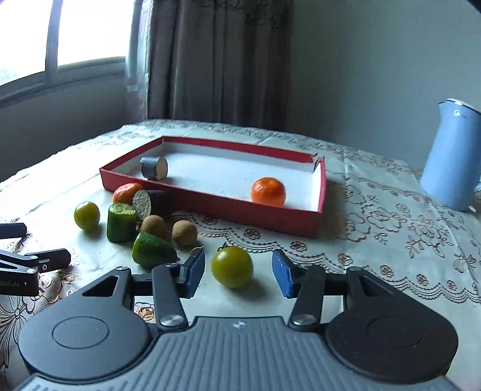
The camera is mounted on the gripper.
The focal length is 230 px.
> Which side of the green tomato @ 87,213, right or left as the camera sees it, would you poke so that it slides farther from the yellow-green round fruit @ 231,265?
right
> Want the green tomato @ 87,213 closer to the image centre? Push it from which side, left or right?
left
